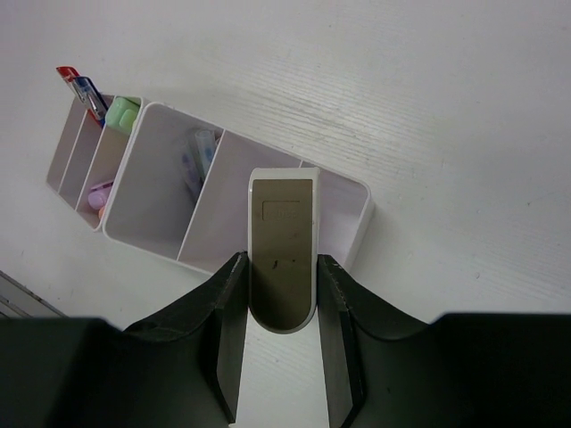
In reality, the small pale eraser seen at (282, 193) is 0.026 m wide.
